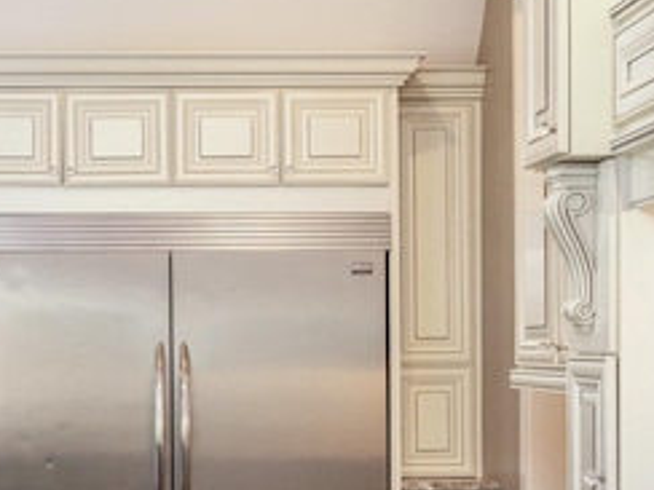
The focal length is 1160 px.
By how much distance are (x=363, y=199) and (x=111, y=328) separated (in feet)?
3.54

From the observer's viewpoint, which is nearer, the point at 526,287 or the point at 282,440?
the point at 526,287

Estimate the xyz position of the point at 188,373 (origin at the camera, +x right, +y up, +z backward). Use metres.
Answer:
(-0.52, -0.48, -4.28)

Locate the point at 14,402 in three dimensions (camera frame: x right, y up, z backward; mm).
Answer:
(-1160, -585, -4169)

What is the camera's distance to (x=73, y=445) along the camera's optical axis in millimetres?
4191

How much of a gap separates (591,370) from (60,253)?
226cm

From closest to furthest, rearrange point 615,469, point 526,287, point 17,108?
point 615,469 → point 526,287 → point 17,108

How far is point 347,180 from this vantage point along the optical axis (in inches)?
177

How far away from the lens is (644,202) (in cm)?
256

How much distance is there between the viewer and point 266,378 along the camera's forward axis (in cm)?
435

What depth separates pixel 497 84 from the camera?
4790mm

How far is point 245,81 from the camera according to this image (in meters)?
4.47

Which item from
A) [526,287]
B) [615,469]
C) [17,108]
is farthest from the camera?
[17,108]

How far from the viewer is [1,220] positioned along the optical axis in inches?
167

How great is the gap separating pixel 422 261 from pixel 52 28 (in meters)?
1.79

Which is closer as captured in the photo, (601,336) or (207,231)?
(601,336)

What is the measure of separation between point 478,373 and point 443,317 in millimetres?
269

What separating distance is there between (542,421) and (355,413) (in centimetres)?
68

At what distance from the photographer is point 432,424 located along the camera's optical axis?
4.76 metres

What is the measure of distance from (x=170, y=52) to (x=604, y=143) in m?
2.32

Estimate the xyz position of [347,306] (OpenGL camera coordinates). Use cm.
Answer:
(7, -24, -442)

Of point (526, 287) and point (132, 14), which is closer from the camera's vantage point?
point (526, 287)

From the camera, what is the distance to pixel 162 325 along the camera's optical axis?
4287mm
